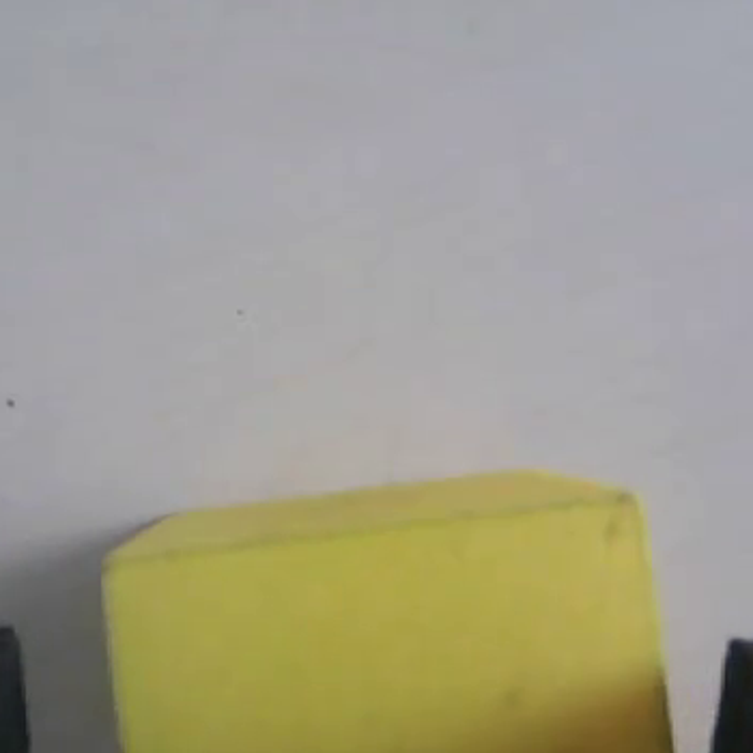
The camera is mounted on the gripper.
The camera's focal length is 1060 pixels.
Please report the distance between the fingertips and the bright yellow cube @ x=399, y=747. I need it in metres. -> Estimated at 0.009 metres.
